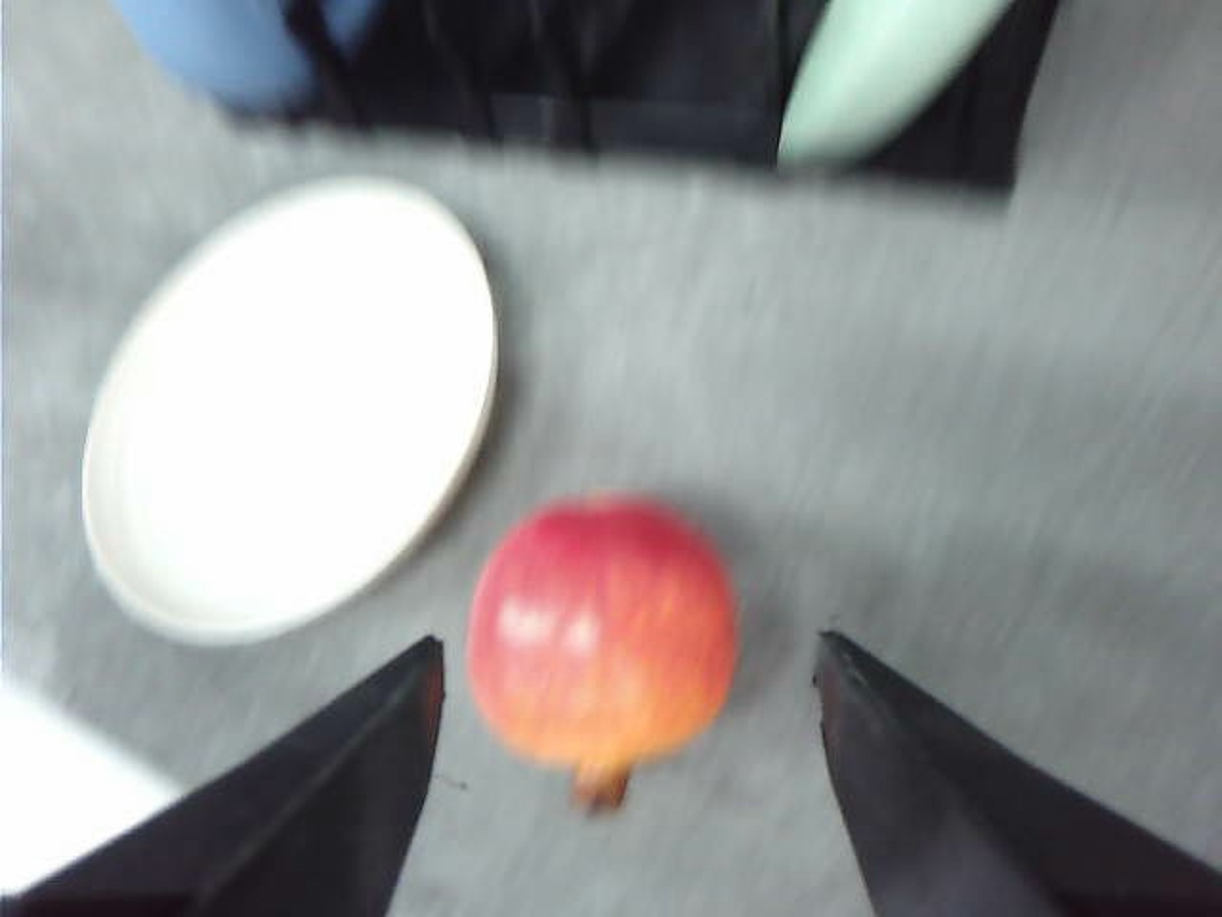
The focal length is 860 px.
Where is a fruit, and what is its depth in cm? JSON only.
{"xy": [600, 639], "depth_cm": 21.8}
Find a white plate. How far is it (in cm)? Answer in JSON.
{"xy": [291, 411], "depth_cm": 38.2}
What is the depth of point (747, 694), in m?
0.268
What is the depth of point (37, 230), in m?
0.507
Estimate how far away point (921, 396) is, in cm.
28.4
